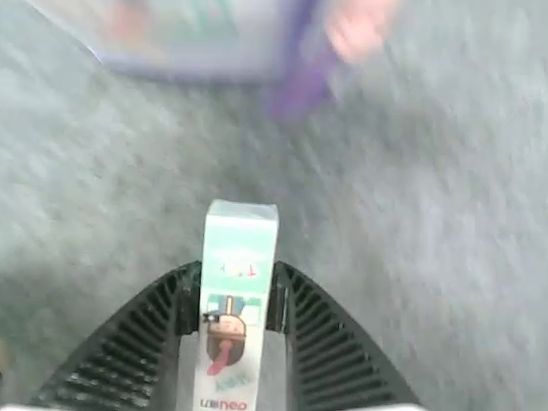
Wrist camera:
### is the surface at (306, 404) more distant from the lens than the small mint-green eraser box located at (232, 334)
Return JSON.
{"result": false}

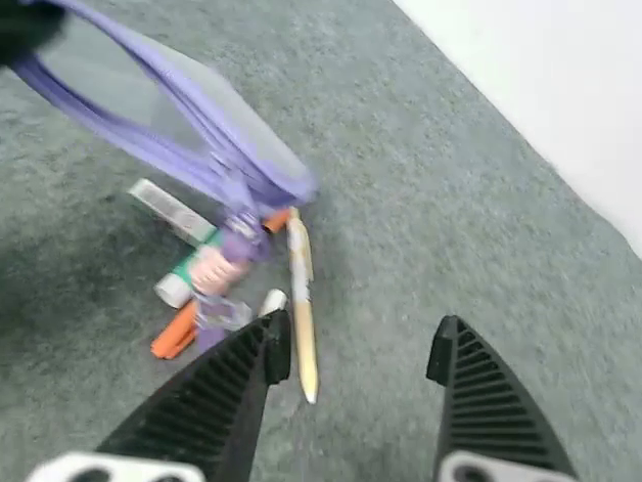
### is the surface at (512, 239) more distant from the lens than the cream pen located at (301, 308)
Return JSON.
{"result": true}

